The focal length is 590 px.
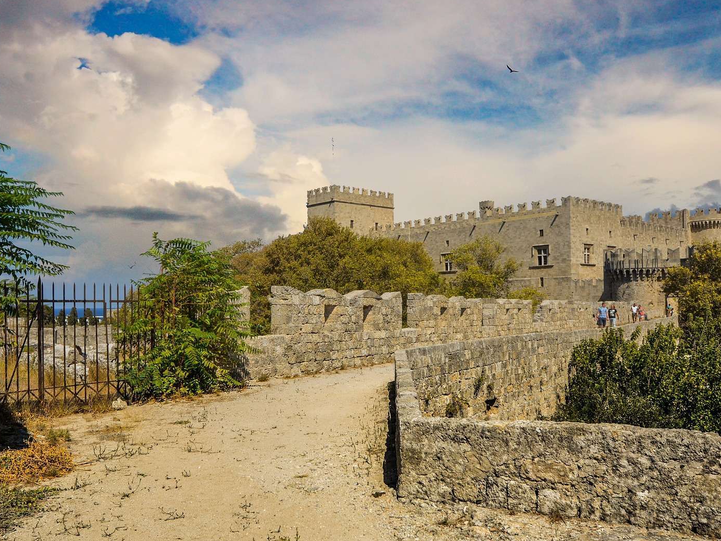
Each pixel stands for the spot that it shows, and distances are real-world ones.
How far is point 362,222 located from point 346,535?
58.3 metres

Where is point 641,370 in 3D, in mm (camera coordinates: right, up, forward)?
(6075, -2180, 13078)

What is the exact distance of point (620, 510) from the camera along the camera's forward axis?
4.09 metres

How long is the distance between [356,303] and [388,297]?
3.54 feet

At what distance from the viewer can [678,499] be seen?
3.95 meters

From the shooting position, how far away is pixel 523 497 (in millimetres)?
4354

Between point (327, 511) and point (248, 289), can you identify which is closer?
point (327, 511)

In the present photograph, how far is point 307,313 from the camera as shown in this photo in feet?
38.2

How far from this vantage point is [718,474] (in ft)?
12.7

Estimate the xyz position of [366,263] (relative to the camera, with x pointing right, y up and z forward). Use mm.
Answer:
(350, 417, 36019)

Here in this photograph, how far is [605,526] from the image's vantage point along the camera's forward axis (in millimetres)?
4070

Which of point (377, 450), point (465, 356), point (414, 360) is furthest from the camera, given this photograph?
point (465, 356)

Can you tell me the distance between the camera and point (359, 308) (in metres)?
12.8

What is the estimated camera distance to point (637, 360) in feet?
43.7

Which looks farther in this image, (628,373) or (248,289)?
(628,373)

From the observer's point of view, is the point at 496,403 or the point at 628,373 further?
the point at 628,373

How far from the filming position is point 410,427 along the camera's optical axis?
4750mm

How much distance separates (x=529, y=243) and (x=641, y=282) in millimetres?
9511

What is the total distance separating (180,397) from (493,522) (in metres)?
6.32

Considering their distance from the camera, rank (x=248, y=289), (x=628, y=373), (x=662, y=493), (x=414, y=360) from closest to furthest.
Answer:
(x=662, y=493) < (x=414, y=360) < (x=248, y=289) < (x=628, y=373)

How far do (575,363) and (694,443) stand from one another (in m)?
9.98

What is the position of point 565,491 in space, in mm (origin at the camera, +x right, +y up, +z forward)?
(1456, -1581, 4252)

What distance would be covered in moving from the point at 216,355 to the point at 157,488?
4987mm
